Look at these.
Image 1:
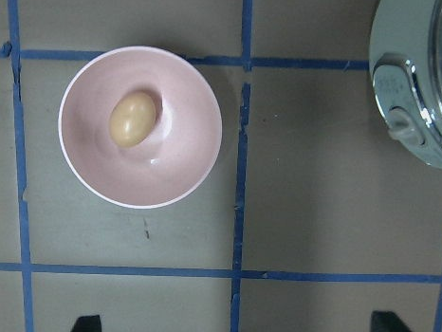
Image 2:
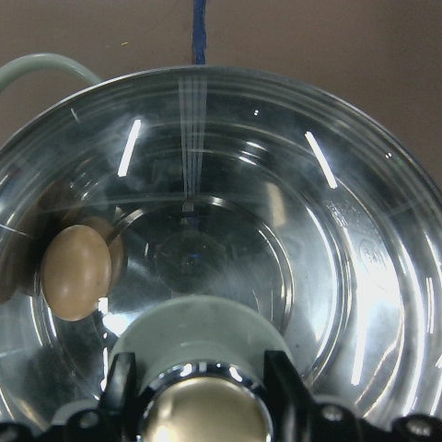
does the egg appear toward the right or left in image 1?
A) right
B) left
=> B
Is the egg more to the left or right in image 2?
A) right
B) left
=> B
